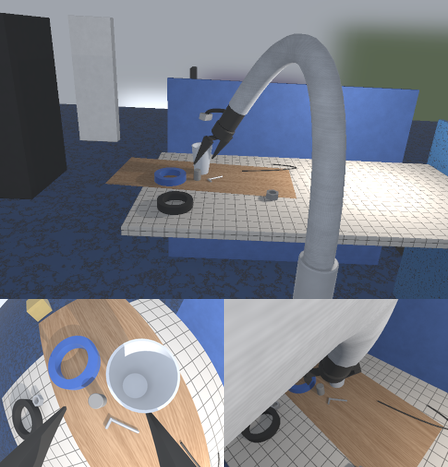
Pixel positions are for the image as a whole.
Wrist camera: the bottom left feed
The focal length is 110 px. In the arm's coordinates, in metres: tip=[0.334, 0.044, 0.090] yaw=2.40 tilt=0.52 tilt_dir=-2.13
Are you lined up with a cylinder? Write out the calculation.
Cylinder: pixel (97, 401)
Spot straight below the gripper: (111, 406)
Offset right in the image ≈ -0.017 m
Offset up in the image ≈ 0.011 m
Image right, in the arm's axes = (cos(yaw), sin(yaw)) = (cos(2.40), sin(2.40)) = (-0.737, 0.675)
Image up, in the arm's axes = (-sin(yaw), cos(yaw)) = (-0.675, -0.737)
Move = offset right * image right + offset up * image up = -0.017 * (-0.737, 0.675) + 0.011 * (-0.675, -0.737) = (0.005, -0.020) m
Goal = tip + move = (0.334, 0.044) + (0.005, -0.020) = (0.339, 0.024) m
Distance to move = sqrt(0.005^2 + (-0.020)^2) = 0.021 m
Lined up (within 0.02 m)? 0.021 >= 0.02, so no
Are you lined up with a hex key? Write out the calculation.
Hex key: pixel (121, 424)
Spot straight below the gripper: (111, 406)
Offset right in the image ≈ 0.021 m
Offset up in the image ≈ -0.033 m
Image right, in the arm's axes = (cos(yaw), sin(yaw)) = (cos(2.40), sin(2.40)) = (-0.737, 0.675)
Image up, in the arm's axes = (-sin(yaw), cos(yaw)) = (-0.675, -0.737)
Move = offset right * image right + offset up * image up = 0.021 * (-0.737, 0.675) + (-0.033) * (-0.675, -0.737) = (0.007, 0.038) m
Goal = tip + move = (0.334, 0.044) + (0.007, 0.038) = (0.341, 0.082) m
Distance to move = sqrt(0.007^2 + 0.038^2) = 0.039 m
Lined up (within 0.02 m)? 0.039 >= 0.02, so no
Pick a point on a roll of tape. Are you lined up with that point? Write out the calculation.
Roll of tape: pixel (88, 371)
Spot straight below the gripper: (111, 406)
Offset right in the image ≈ -0.040 m
Offset up in the image ≈ 0.064 m
Image right, in the arm's axes = (cos(yaw), sin(yaw)) = (cos(2.40), sin(2.40)) = (-0.737, 0.675)
Image up, in the arm's axes = (-sin(yaw), cos(yaw)) = (-0.675, -0.737)
Move = offset right * image right + offset up * image up = -0.040 * (-0.737, 0.675) + 0.064 * (-0.675, -0.737) = (-0.014, -0.074) m
Goal = tip + move = (0.334, 0.044) + (-0.014, -0.074) = (0.320, -0.030) m
Distance to move = sqrt((-0.014)^2 + (-0.074)^2) = 0.075 m
Lined up (within 0.02 m)? 0.075 >= 0.02, so no
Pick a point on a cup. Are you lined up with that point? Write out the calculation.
Cup: pixel (143, 375)
Spot straight below the gripper: (111, 406)
Offset right in the image ≈ 0.061 m
Offset up in the image ≈ 0.060 m
Image right, in the arm's axes = (cos(yaw), sin(yaw)) = (cos(2.40), sin(2.40)) = (-0.737, 0.675)
Image up, in the arm's axes = (-sin(yaw), cos(yaw)) = (-0.675, -0.737)
Move = offset right * image right + offset up * image up = 0.061 * (-0.737, 0.675) + 0.060 * (-0.675, -0.737) = (-0.085, -0.003) m
Goal = tip + move = (0.334, 0.044) + (-0.085, -0.003) = (0.249, 0.041) m
Distance to move = sqrt((-0.085)^2 + (-0.003)^2) = 0.085 m
Lined up (within 0.02 m)? 0.085 >= 0.02, so no
